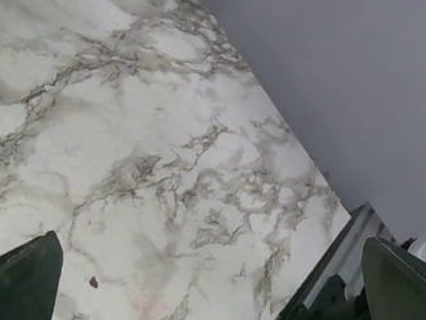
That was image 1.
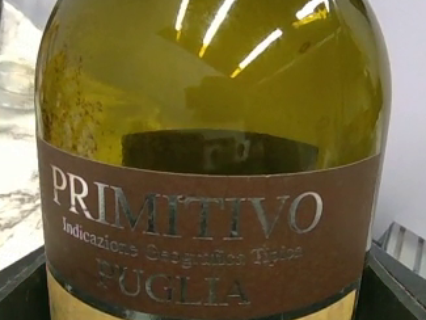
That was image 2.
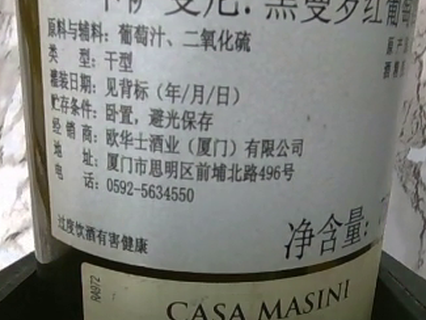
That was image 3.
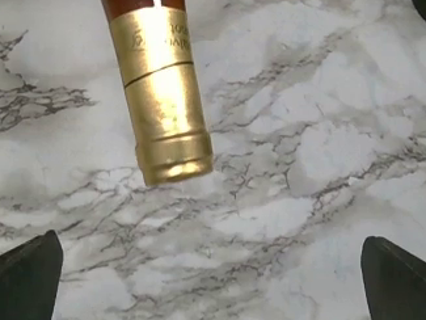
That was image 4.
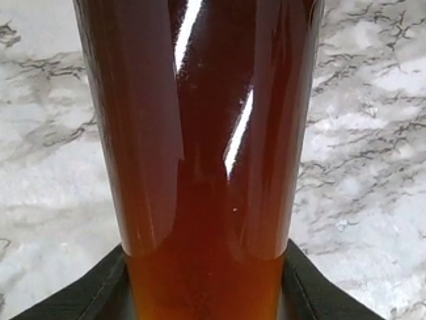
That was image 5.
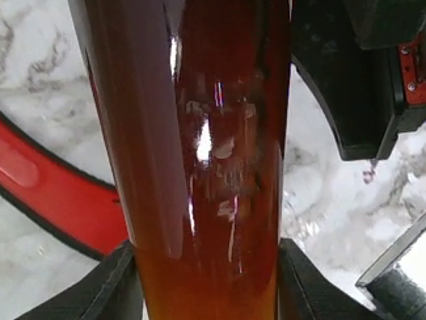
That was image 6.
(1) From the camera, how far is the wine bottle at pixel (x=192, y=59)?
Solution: 0.105 meters or so.
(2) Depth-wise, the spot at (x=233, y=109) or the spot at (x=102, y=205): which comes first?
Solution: Closer: the spot at (x=233, y=109)
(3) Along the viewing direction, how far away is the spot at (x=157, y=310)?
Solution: Its depth is about 0.126 meters.
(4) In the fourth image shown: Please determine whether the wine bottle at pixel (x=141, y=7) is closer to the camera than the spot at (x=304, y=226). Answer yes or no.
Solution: yes
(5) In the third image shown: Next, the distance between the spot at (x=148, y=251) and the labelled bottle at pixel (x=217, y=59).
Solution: Approximately 0.030 meters.
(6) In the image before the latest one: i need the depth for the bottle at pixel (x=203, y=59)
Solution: About 0.089 meters.
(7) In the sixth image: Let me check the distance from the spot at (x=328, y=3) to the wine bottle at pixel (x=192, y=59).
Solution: Roughly 0.093 meters in a straight line.
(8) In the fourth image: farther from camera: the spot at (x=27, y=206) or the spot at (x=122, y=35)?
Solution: The spot at (x=27, y=206) is deeper.
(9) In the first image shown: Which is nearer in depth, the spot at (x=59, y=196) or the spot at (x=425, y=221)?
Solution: the spot at (x=59, y=196)
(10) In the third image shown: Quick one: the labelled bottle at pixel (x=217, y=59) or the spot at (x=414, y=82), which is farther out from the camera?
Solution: It's the spot at (x=414, y=82).
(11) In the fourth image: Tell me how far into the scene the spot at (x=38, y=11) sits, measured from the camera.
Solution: I'd estimate 0.322 meters.
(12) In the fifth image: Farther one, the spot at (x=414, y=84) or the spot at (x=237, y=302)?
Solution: The spot at (x=414, y=84), I'd say.
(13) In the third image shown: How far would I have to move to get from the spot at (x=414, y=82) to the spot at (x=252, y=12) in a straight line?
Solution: Around 0.160 meters, point to point.
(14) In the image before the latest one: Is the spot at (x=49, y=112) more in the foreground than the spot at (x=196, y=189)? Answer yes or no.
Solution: no
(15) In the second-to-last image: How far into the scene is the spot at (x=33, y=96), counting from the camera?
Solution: Close to 0.267 meters.
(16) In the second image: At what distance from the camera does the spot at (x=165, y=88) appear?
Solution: 0.081 meters from the camera.
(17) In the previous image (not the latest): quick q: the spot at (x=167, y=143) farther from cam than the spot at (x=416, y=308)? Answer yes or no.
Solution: no
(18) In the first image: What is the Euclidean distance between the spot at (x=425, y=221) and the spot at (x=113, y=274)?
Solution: Roughly 0.543 meters in a straight line.
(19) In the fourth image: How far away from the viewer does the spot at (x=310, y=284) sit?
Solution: Around 0.352 meters.
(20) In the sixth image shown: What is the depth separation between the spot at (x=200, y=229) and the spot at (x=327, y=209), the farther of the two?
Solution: 0.209 meters.
